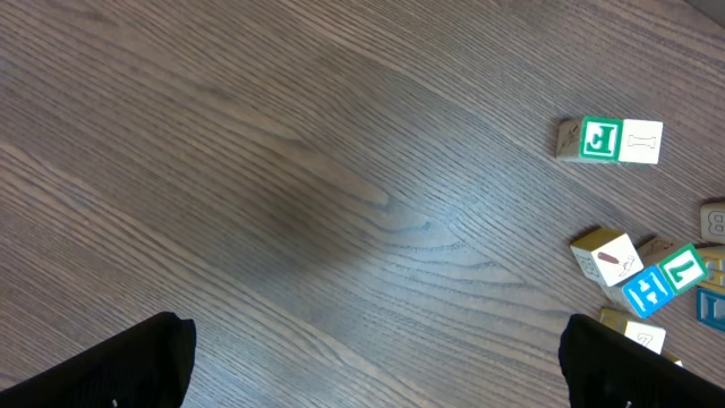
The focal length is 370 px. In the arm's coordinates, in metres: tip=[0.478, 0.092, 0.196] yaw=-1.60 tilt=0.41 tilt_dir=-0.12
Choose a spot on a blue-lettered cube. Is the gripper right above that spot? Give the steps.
Blue-lettered cube: at (706, 312)
Where the gripper would land: (352, 236)
Error right in the picture ≈ 0.283 m
Error up in the picture ≈ -0.057 m
Picture right, in the arm's axes = (cos(yaw), sin(yaw)) = (cos(-1.60), sin(-1.60)) = (-0.029, -1.000)
Picture up, in the arm's axes = (-sin(yaw), cos(yaw)) = (1.000, -0.029)
Move = error right × picture right + error up × picture up = 0.283 × (-0.029, -1.000) + (-0.057) × (1.000, -0.029) = (-0.065, -0.281) m
Target = tip + move = (0.478, 0.092) + (-0.065, -0.281) = (0.413, -0.189) m
Length of the move = √((-0.065)² + (-0.281)²) = 0.288 m
Lined up (within 0.02 m)? 0.288 ≥ 0.02, so no
